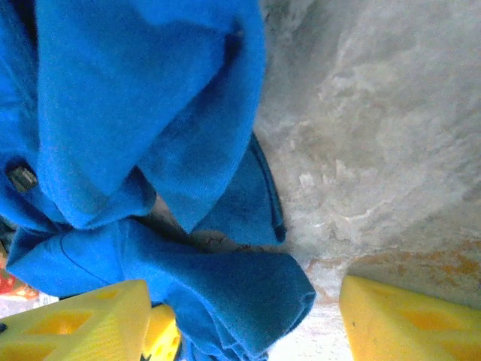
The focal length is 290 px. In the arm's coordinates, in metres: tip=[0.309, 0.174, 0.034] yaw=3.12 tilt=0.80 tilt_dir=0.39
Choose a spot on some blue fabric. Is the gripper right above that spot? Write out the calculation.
Blue fabric: at (236, 302)
Where the gripper would land: (248, 288)
Error right in the image ≈ -0.001 m
Error up in the image ≈ -0.004 m
Image right, in the arm's axes = (cos(yaw), sin(yaw)) = (cos(3.12), sin(3.12)) = (-1.000, 0.022)
Image up, in the arm's axes = (-sin(yaw), cos(yaw)) = (-0.022, -1.000)
Move = error right × image right + error up × image up = -0.001 × (-1.000, 0.022) + (-0.004) × (-0.022, -1.000) = (0.001, 0.004) m
Goal = tip + move = (0.309, 0.174) + (0.001, 0.004) = (0.310, 0.178) m
Distance to move = √(0.001² + 0.004²) = 0.004 m
Lined up (within 0.02 m)? 0.004 < 0.02, so yes
